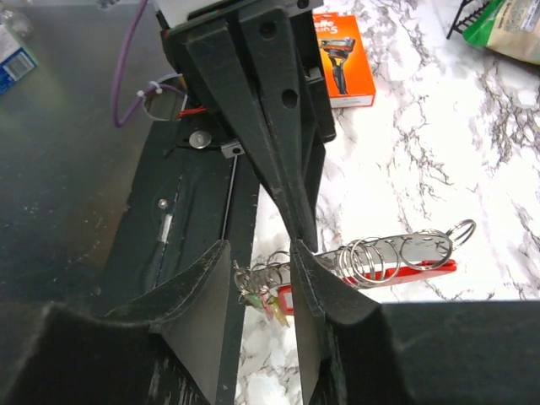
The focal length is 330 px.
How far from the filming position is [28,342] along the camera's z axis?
0.032 metres

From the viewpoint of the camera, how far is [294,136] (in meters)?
0.167

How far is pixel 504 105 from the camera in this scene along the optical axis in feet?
1.448

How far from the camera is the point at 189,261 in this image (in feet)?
1.193

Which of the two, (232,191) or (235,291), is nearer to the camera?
(235,291)

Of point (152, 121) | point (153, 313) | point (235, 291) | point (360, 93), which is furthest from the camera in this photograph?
point (152, 121)

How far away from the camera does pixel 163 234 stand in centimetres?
37.9

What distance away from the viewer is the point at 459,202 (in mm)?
375

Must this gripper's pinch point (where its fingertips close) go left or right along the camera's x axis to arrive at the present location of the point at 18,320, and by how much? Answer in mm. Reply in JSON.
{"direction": "left", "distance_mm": 20}

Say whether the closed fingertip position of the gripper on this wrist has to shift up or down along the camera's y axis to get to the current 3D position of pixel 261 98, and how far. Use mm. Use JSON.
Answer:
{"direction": "up", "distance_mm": 73}

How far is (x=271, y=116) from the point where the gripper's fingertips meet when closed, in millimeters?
66

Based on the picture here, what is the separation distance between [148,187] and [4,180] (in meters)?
0.205

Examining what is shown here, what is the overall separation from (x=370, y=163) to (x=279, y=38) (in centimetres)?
28.7

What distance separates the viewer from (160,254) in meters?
0.368

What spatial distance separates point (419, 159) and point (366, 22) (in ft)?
0.947

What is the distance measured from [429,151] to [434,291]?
0.586ft

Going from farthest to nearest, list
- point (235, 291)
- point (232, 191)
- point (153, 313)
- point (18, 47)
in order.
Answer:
point (18, 47) → point (232, 191) → point (235, 291) → point (153, 313)

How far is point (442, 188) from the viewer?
386 millimetres

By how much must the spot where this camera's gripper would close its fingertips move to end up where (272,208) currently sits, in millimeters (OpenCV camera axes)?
(6, -14, 241)

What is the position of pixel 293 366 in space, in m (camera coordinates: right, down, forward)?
(0.019, 0.151, 0.306)

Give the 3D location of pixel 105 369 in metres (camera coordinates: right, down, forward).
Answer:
(-0.022, 0.022, 0.043)

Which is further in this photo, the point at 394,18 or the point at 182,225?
the point at 394,18

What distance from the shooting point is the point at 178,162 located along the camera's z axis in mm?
430

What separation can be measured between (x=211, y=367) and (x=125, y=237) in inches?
12.80

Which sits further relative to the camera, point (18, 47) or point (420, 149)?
point (18, 47)

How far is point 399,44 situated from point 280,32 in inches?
17.83

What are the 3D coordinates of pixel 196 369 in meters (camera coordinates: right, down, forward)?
(-0.018, 0.038, 0.077)
